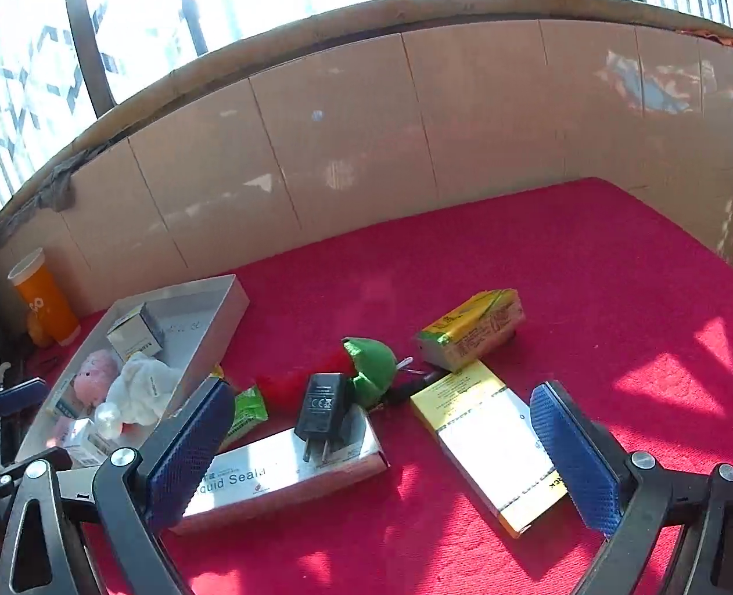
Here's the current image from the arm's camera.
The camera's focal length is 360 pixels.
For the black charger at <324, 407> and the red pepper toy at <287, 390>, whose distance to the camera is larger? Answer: The red pepper toy is the more distant one.
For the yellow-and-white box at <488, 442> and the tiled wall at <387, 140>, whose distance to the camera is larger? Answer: The tiled wall is the more distant one.
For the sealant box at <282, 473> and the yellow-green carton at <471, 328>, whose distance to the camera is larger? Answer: The yellow-green carton is the more distant one.
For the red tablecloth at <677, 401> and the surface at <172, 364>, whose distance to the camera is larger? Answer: The surface at <172, 364> is the more distant one.
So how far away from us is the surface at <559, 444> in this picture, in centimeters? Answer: 8.4 cm from the camera.
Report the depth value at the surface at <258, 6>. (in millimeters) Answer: Depth: 459 mm.
